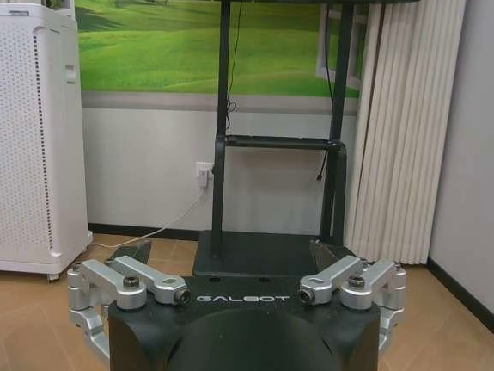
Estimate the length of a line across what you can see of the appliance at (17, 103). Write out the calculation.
Physical size: about 99.2 cm
Endpoints: (17, 3), (17, 270)
Size in the image = 270 - 3 = 267 px
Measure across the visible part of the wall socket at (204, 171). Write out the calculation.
Physical size: about 12.6 cm
Endpoints: (204, 162), (204, 187)
Size in the image = 187 - 162 = 25 px
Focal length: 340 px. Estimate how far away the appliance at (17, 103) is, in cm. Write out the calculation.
Depth = focal length * physical size / size in the image = 340 * 99.2 / 267 = 126.3 cm
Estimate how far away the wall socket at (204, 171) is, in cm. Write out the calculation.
Depth = focal length * physical size / size in the image = 340 * 12.6 / 25 = 171.4 cm
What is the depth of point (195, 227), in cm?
179.5
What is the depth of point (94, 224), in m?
1.84
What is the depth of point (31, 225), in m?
1.29
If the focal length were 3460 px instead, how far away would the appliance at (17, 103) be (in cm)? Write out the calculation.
Depth = focal length * physical size / size in the image = 3460 * 99.2 / 267 = 1285.5 cm
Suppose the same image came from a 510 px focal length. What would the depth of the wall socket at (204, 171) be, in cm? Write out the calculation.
Depth = focal length * physical size / size in the image = 510 * 12.6 / 25 = 257.0 cm
